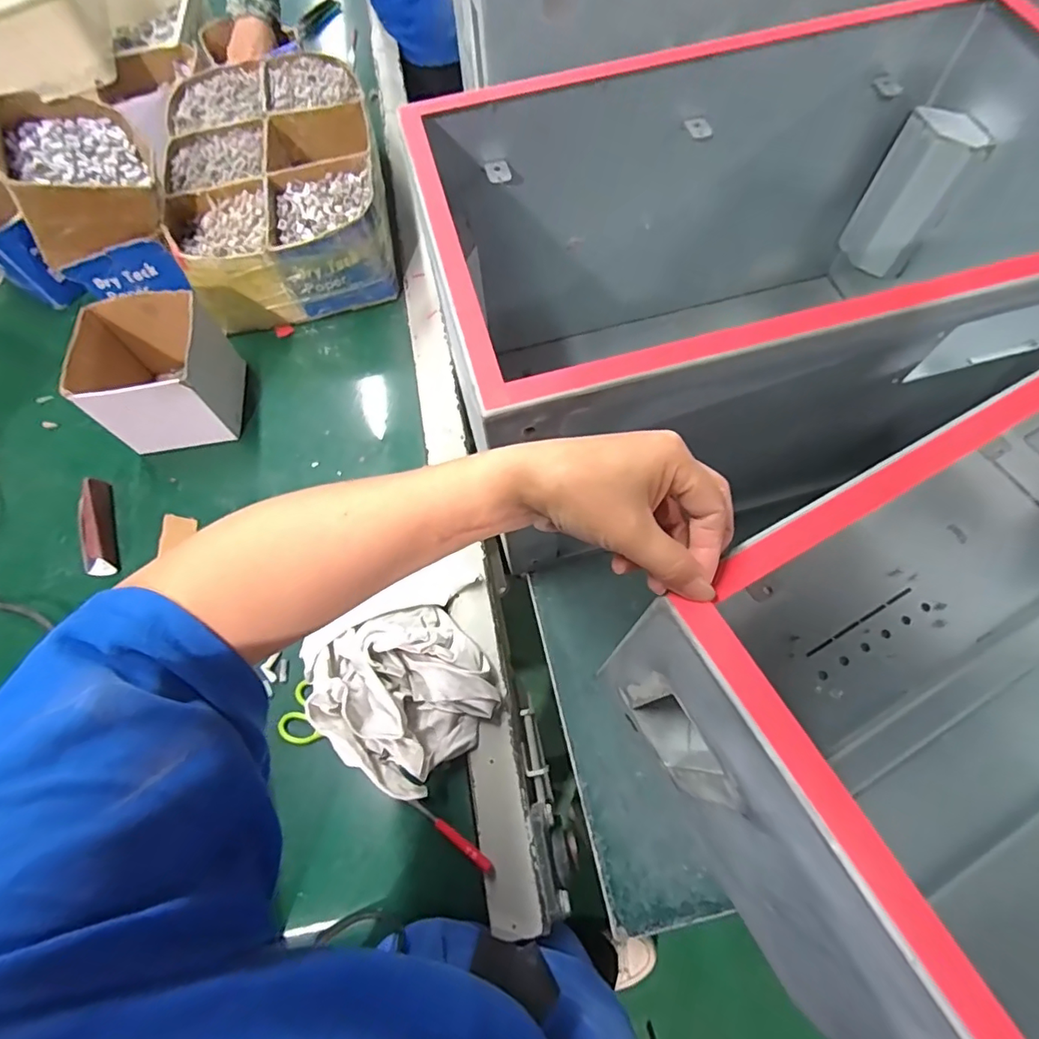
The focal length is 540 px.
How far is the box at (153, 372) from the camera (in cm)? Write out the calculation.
Edges: (60, 373), (246, 372)
Physical size: about 22.6 cm
Apparent size = sqrt((246 - 60)^2 + (373 - 372)^2) = 186 px
Depth = focal length * physical size / apparent size = 540 * 22.6 / 186 = 65.6 cm
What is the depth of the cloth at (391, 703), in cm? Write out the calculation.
Edges: (466, 634), (341, 760)
Physical size: about 16.7 cm
Apparent size = sqrt((466 - 341)^2 + (760 - 634)^2) = 177 px
Depth = focal length * physical size / apparent size = 540 * 16.7 / 177 = 50.9 cm
